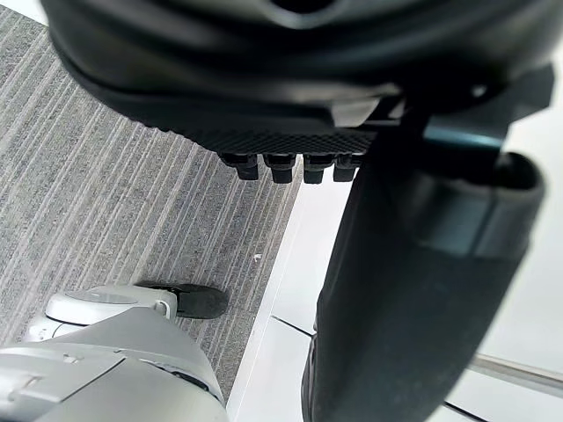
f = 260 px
**From the camera's point of view, is the spot at (54, 265) or the spot at (502, 52) farther away? Use a full sentence.**
Between the spot at (502, 52) and the spot at (54, 265), the object deeper in the scene is the spot at (54, 265).

**The spot at (63, 73) is how far from the camera? Use a full sentence.**
The z-distance from the camera to the spot at (63, 73) is 551mm.

**Distance between the spot at (478, 223) and the spot at (274, 279) please
Use a full sentence.**
The spot at (274, 279) lies at a distance from the spot at (478, 223) of about 593mm.

**Where along the depth axis is the spot at (274, 279), counting from the camera? Use a full sentence.**
Judging by eye, the spot at (274, 279) is 619mm from the camera.

**Between the spot at (466, 251) and the spot at (350, 404), which is at greater depth? Use a full sentence.**
Comparing how far the spot at (466, 251) and the spot at (350, 404) are from the camera, the farther is the spot at (350, 404).

**What's the distance between the spot at (54, 265) and the spot at (350, 404)? Use a full sentence.**
The spot at (350, 404) lies at a distance from the spot at (54, 265) of about 648mm.

**Are the camera and the spot at (478, 223) more than 20mm apart? Return a boolean.**
True

